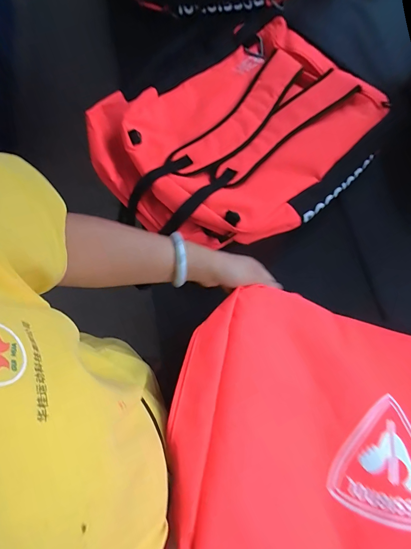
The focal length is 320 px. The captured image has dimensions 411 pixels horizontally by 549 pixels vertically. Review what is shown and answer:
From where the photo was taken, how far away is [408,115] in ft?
2.248

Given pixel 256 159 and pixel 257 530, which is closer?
pixel 257 530

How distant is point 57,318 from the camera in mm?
250

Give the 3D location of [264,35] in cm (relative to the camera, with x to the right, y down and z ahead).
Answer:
(13.7, -55.1, 72.9)

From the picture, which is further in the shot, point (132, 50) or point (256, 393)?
point (132, 50)

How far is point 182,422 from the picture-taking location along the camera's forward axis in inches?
14.33

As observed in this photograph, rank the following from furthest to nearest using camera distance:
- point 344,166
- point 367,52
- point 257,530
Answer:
point 367,52 > point 344,166 > point 257,530

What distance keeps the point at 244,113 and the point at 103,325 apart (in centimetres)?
51.7

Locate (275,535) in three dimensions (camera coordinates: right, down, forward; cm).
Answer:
(7.9, 29.6, 35.9)

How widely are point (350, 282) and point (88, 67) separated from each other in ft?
3.304

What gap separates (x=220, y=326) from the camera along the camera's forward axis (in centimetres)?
41.2

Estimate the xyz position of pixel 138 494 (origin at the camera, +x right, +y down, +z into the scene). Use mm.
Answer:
(-52, 172, 248)

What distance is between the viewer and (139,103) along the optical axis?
2.030ft

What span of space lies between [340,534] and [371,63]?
4.135 ft

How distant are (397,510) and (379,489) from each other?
2.8cm

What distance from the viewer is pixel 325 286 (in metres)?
0.774

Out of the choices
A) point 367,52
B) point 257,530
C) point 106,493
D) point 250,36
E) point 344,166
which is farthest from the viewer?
point 367,52

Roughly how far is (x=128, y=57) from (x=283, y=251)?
0.763 metres

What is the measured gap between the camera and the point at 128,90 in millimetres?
766

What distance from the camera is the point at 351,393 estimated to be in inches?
16.94

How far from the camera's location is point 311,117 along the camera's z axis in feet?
2.159

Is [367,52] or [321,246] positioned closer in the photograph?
[321,246]

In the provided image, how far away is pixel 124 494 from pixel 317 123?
2.286ft
